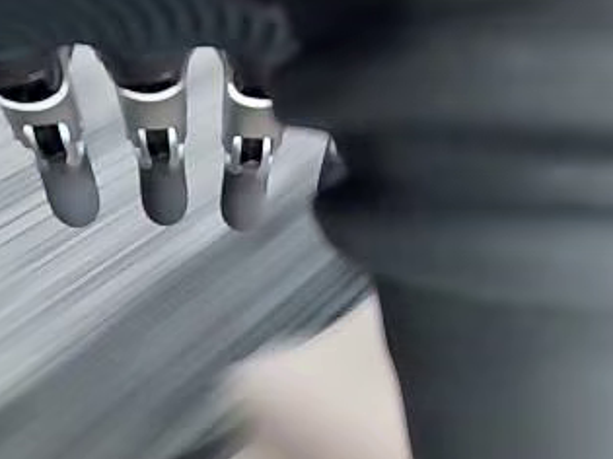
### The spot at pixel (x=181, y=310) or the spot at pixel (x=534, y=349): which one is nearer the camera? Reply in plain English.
The spot at pixel (x=534, y=349) sits closer.

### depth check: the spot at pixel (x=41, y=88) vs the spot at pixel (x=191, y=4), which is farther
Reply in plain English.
The spot at pixel (x=41, y=88), I'd say.

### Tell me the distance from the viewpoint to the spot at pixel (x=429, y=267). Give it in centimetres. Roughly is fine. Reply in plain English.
7 centimetres or so.

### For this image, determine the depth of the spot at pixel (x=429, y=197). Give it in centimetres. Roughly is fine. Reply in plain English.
About 6 centimetres.

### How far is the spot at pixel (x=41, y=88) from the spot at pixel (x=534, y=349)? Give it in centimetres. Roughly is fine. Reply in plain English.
approx 11 centimetres

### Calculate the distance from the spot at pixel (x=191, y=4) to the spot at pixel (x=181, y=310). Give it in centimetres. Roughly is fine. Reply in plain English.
82 centimetres or so.

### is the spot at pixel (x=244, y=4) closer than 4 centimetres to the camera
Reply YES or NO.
NO

